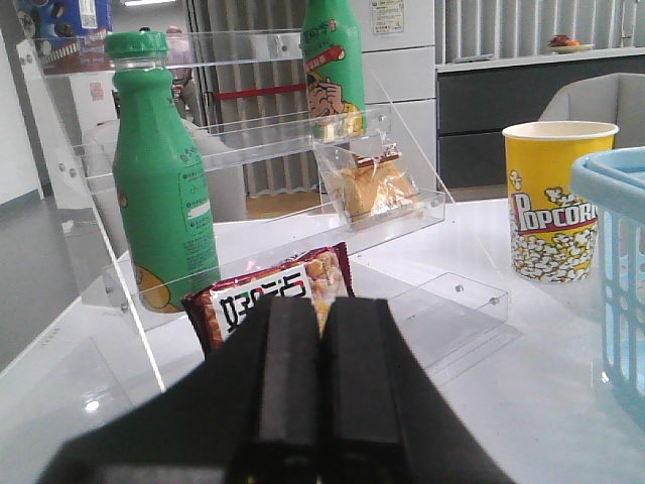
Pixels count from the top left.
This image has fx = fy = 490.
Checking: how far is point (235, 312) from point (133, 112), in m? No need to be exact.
Roughly 0.16m

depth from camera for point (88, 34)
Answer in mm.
Roughly 447mm

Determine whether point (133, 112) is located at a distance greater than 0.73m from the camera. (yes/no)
No

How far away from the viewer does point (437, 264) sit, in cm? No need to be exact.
Roughly 67cm

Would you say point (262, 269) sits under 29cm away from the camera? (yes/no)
No

